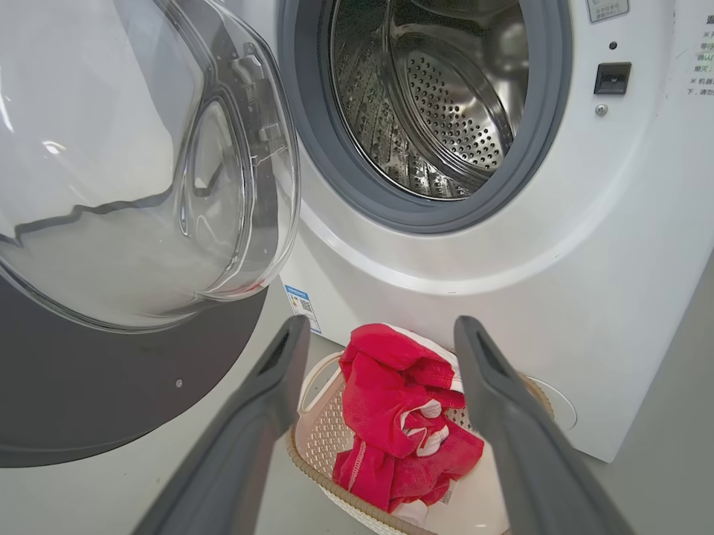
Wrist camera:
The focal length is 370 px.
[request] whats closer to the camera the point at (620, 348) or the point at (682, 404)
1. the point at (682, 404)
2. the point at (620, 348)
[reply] 2. the point at (620, 348)
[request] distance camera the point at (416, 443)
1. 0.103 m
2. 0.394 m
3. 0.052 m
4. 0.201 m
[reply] 2. 0.394 m
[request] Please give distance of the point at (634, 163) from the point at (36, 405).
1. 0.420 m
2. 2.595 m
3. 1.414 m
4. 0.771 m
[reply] 1. 0.420 m
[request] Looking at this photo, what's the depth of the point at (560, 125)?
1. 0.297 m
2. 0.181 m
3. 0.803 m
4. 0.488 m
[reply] 1. 0.297 m
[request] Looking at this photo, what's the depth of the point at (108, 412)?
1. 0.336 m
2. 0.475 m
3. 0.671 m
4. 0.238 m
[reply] 4. 0.238 m
